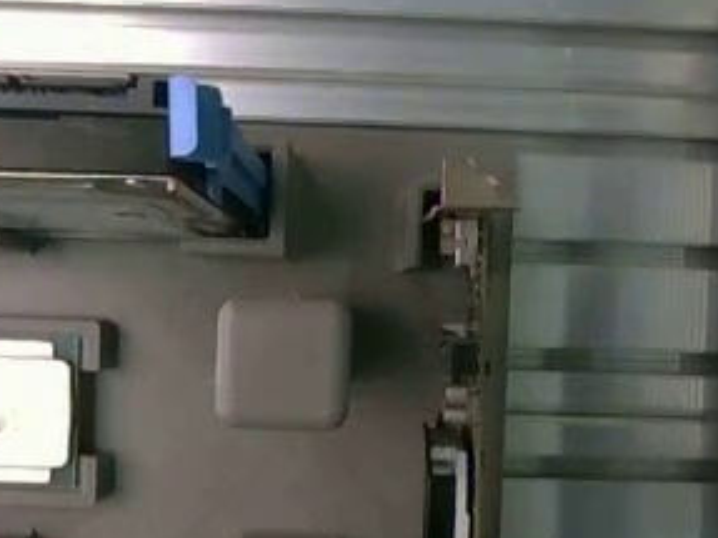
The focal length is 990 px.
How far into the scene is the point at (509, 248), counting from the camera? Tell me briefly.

Roughly 35.4 centimetres.

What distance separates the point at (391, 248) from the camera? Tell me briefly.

Close to 35.8 centimetres.

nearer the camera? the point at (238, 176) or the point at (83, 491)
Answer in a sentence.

The point at (238, 176) sits closer.

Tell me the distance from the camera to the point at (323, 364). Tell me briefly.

About 21.5 centimetres.

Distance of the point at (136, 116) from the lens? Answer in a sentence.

It's about 20.9 centimetres away.

